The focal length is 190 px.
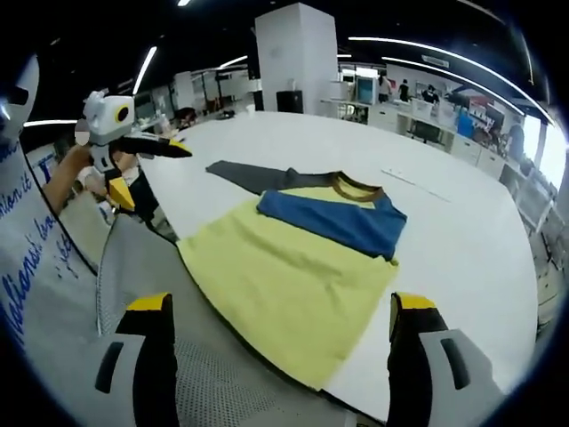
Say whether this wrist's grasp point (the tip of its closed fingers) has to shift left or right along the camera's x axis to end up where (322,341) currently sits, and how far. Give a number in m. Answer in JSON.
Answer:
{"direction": "right", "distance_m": 0.042}

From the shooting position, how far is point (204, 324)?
0.758ft

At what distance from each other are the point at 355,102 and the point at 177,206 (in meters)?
2.537

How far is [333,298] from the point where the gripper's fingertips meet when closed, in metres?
0.154

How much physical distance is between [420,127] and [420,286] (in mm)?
3266

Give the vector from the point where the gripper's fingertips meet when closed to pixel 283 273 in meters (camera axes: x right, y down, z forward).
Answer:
(-0.008, 0.042, 0.168)

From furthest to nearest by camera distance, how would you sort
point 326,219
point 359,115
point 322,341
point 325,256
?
point 359,115
point 326,219
point 325,256
point 322,341

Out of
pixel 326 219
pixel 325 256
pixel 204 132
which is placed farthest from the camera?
pixel 204 132

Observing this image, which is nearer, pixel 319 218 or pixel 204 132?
pixel 319 218

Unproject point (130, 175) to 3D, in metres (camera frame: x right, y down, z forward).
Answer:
(-0.985, -0.249, 0.918)

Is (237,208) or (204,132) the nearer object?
(237,208)

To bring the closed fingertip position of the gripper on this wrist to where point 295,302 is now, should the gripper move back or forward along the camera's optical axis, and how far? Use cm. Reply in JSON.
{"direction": "forward", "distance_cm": 12.6}

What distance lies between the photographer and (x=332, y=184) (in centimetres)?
48.3

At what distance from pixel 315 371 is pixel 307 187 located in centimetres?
41.5

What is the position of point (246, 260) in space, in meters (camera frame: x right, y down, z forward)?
(-0.061, 0.082, 0.322)

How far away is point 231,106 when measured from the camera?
5.057 m

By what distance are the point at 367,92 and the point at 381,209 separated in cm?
232.2

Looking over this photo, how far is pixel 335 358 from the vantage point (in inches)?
7.01

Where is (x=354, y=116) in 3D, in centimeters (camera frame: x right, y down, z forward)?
(167.0, -223.8, 366.6)

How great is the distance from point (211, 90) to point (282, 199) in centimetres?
644.8

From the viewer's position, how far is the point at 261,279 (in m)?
0.289

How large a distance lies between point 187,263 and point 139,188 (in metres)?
0.964

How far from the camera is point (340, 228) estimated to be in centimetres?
36.1

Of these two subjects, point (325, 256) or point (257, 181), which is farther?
point (257, 181)

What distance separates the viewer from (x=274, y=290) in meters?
0.273

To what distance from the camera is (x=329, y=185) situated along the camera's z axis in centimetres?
48.4

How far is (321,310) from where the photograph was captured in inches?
9.38
